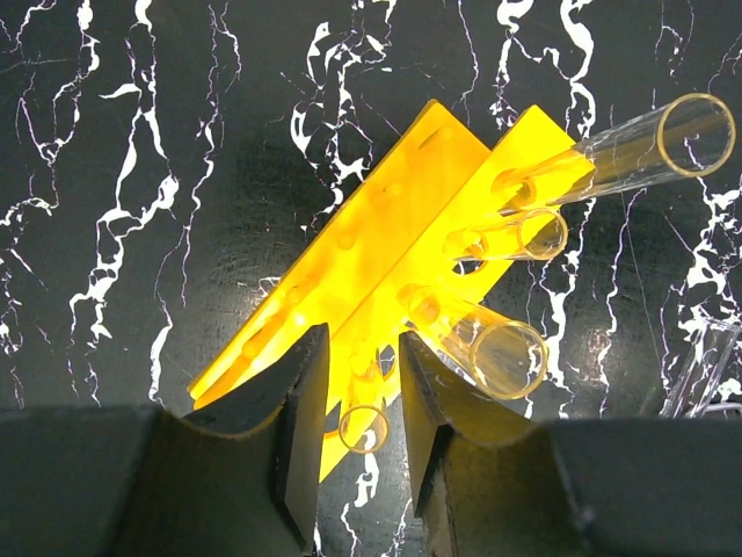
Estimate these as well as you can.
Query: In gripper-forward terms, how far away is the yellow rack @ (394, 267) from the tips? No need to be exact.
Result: Around 5 centimeters forward.
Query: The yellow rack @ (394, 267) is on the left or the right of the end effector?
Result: Right for the yellow rack @ (394, 267).
